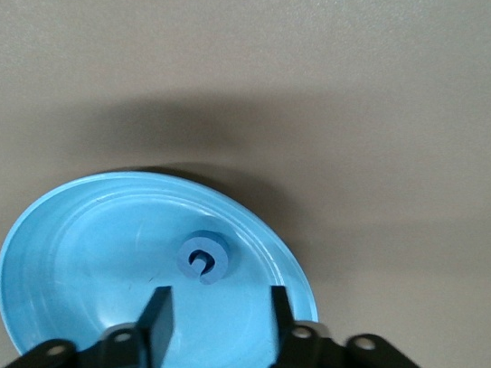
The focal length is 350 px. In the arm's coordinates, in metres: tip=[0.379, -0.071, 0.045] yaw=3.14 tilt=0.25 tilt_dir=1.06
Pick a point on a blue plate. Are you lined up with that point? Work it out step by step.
Blue plate: pixel (89, 250)
Where the gripper would land: (233, 255)
Gap right in the image ~ -0.091 m
Gap up in the image ~ -0.003 m
Image right, in the arm's axes = (cos(yaw), sin(yaw)) = (cos(3.14), sin(3.14)) = (-1.000, 0.002)
Image up, in the arm's axes = (-sin(yaw), cos(yaw)) = (-0.002, -1.000)
Move = gap right * image right + gap up * image up = -0.091 * (-1.000, 0.002) + (-0.003) * (-0.002, -1.000) = (0.091, 0.003) m
New position = tip + move = (0.379, -0.071) + (0.091, 0.003) = (0.470, -0.068) m
Length of the move = sqrt(0.091**2 + 0.003**2) = 0.091 m
Lined up (within 0.02 m)? 0.091 >= 0.02, so no
